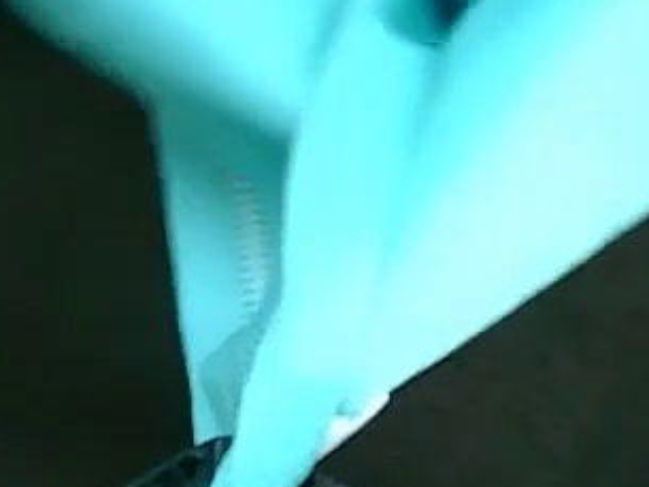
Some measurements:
What's the straight distance from the spot at column 64, row 451 over to the spot at column 594, row 460, in centimeters? No need to be exact. Number only.
14
please estimate depth for the spot at column 64, row 451
[centimeters] No need to be exact. Number only.
26
dist the spot at column 547, row 447 to the spot at column 18, row 392, in centimeters? No need to be exact. Number only.
14
